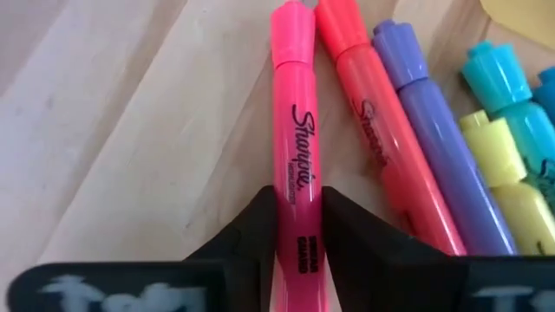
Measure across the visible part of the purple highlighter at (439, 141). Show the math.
True span ≈ 1.5 cm
Endpoints: (422, 149), (460, 132)
Span in pixels = √((460 − 422)² + (149 − 132)²) = 42 px
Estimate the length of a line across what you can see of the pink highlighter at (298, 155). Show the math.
True span ≈ 1.5 cm
Endpoints: (274, 156), (318, 155)
Span in pixels = √((318 − 274)² + (156 − 155)²) = 44 px
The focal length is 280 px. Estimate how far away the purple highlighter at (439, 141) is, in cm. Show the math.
Depth = focal length × true span / span in pixels = 280 × 1.5 / 42 = 10.0 cm
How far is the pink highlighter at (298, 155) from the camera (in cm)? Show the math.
Depth = focal length × true span / span in pixels = 280 × 1.5 / 44 = 9.5 cm
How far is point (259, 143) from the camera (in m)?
0.110
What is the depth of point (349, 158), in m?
0.112
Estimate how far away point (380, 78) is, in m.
0.105
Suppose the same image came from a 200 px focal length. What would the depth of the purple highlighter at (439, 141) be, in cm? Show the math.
Depth = focal length × true span / span in pixels = 200 × 1.5 / 42 = 7.1 cm
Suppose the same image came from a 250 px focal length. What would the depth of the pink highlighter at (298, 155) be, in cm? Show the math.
Depth = focal length × true span / span in pixels = 250 × 1.5 / 44 = 8.5 cm
